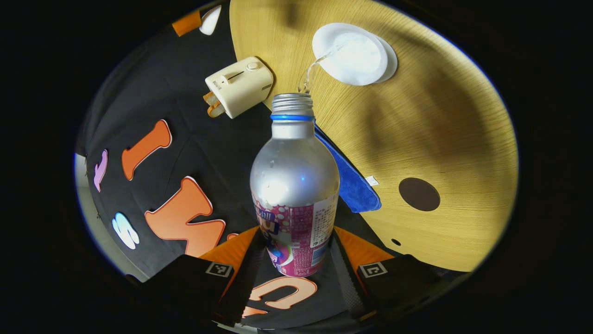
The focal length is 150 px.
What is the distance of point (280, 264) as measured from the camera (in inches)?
4.66

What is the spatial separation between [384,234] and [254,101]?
869 mm

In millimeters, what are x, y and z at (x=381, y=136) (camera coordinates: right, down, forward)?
(179, -80, 265)

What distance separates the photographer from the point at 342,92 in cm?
26.5

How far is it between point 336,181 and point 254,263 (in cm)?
9.7

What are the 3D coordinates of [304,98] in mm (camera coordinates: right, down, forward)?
(5, -54, 88)

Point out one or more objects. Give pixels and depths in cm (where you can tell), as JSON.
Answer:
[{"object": "open white teacup", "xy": [350, 53]}, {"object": "dark round coaster", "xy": [419, 194], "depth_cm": 25.5}, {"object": "silver water bottle", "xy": [294, 178]}]

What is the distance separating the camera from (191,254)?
39.9cm

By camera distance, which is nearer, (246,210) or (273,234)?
(273,234)

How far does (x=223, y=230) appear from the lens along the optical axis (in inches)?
17.97

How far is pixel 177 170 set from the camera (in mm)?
484

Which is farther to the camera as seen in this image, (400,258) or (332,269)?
(332,269)

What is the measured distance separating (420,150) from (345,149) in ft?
0.778

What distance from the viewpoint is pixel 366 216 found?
569 mm

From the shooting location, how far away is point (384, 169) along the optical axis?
324 millimetres

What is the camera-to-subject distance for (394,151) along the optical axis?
0.260 metres

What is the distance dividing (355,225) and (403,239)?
0.242 metres
